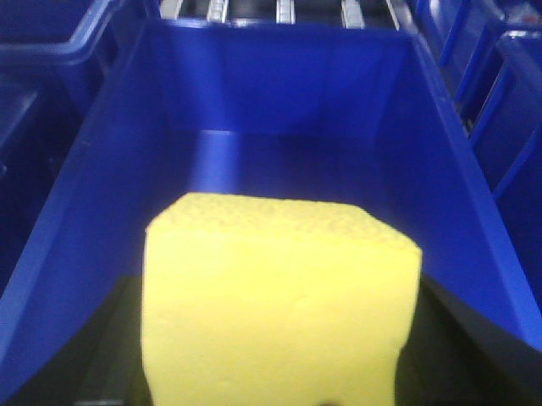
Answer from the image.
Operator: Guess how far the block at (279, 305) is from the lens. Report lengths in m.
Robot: Estimated at 0.082 m.
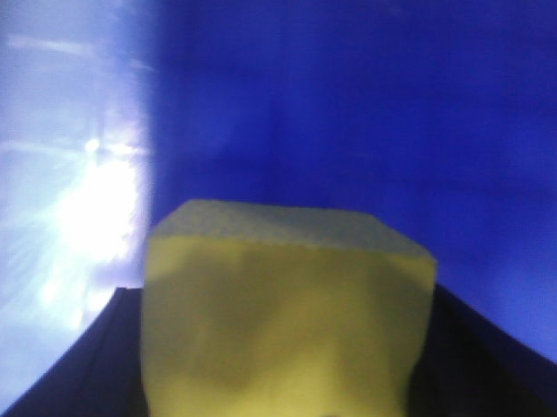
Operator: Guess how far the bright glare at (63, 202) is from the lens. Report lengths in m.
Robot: Estimated at 0.143 m.
